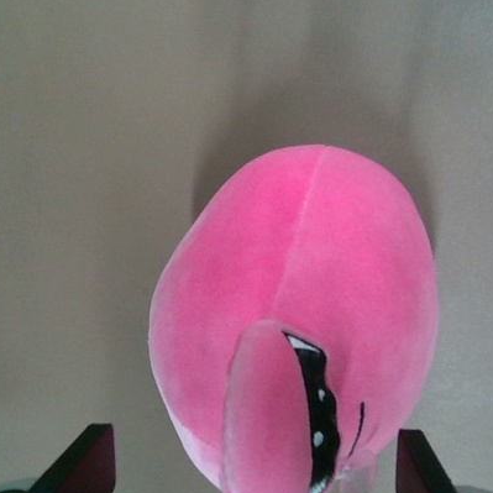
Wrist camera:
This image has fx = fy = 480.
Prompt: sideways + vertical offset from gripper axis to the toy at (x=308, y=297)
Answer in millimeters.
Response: It's 18 millimeters to the right and 55 millimeters up.

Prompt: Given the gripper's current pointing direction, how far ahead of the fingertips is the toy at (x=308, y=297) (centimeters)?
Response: About 0.7 centimeters along the axis.

